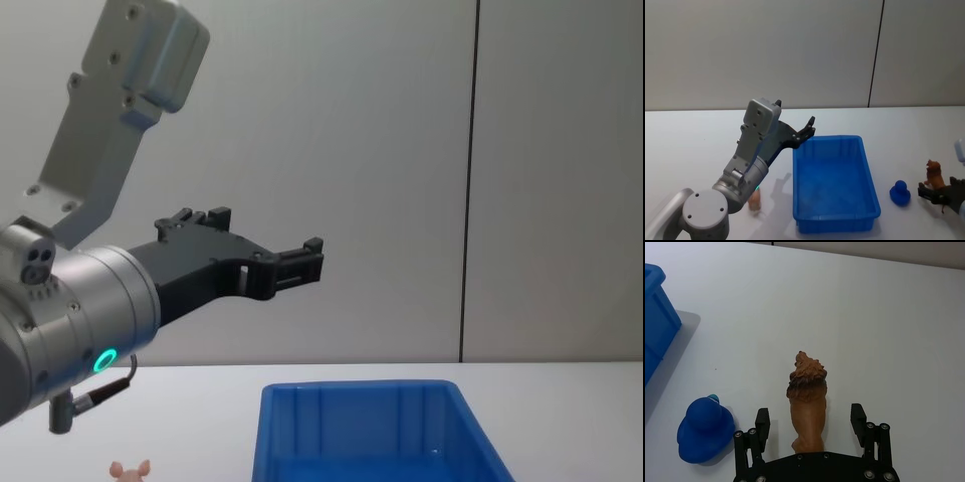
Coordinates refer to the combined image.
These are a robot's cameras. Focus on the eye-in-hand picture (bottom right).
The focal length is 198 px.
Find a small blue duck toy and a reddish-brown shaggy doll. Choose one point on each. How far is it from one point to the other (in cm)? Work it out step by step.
Small blue duck toy: pixel (704, 429), depth ≈ 15.4 cm
Reddish-brown shaggy doll: pixel (807, 397), depth ≈ 15.1 cm
Gap across the image ≈ 8.6 cm
Depth gap = 15.4 − 15.1 = 0.3 cm
Distance = √(gap across the image² + depth gap²) = √(8.6² + 0.3²) = 8.6 cm
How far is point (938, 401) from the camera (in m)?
0.221
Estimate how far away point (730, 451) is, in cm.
17.7
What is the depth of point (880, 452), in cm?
13.4
